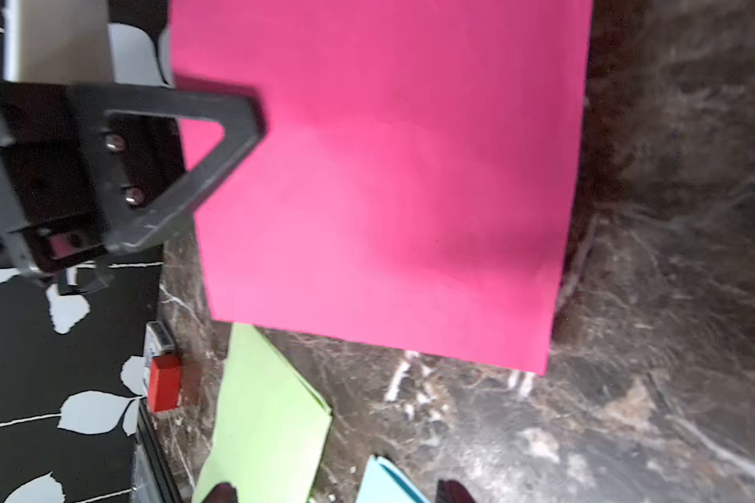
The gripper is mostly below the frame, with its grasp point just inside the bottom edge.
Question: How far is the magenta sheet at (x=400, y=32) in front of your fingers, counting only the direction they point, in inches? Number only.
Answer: 3.3

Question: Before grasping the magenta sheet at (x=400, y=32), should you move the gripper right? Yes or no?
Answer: yes

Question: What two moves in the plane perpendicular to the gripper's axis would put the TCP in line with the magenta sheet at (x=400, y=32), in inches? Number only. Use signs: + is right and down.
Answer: 0.8, -3.8

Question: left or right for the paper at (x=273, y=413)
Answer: left

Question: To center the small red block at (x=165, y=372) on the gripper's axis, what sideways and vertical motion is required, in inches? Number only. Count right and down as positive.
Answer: -7.8, 8.4

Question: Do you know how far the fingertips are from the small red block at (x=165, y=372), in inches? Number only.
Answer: 16.4

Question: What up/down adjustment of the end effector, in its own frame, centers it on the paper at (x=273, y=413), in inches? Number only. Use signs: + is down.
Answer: 5.3

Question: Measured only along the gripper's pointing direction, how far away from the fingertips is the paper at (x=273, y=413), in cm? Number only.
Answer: 16.1

